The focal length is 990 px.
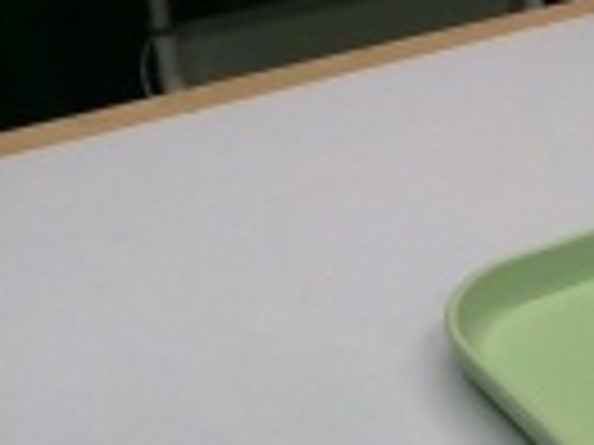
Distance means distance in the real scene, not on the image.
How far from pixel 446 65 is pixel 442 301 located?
234mm

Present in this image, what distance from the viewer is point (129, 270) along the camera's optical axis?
0.352 meters

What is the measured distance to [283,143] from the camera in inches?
17.30

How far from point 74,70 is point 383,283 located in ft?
6.014

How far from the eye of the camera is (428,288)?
1.024 feet

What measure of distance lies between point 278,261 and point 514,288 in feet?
0.290

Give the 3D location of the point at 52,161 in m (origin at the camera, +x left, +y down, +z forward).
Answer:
(0.112, -0.028, 0.460)

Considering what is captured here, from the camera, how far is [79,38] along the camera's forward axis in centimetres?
203.5

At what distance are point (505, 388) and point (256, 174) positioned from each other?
19.6 centimetres

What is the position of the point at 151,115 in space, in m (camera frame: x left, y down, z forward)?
(0.073, -0.055, 0.507)

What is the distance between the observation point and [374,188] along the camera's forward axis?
15.09 inches

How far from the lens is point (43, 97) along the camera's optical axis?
81.04 inches

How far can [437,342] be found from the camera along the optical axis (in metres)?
0.284

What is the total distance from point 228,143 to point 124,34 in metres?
1.681

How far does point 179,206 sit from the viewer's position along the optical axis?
1.294 ft

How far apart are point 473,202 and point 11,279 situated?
169mm

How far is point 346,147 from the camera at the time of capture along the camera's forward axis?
42.5 centimetres

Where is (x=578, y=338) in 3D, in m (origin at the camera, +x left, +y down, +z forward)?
(-0.079, 0.032, 0.271)
